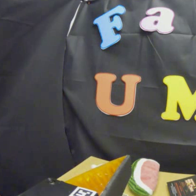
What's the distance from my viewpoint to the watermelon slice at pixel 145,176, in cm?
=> Looks like 62.3 centimetres.
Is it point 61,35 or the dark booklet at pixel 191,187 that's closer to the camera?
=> The closer one is the dark booklet at pixel 191,187.
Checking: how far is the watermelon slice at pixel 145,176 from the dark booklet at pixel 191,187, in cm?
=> Straight line: 22.8 centimetres.
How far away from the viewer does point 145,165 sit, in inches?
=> It's about 27.7 inches away.
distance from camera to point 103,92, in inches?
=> 44.3 inches, roughly.
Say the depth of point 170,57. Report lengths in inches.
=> It's 34.3 inches away.
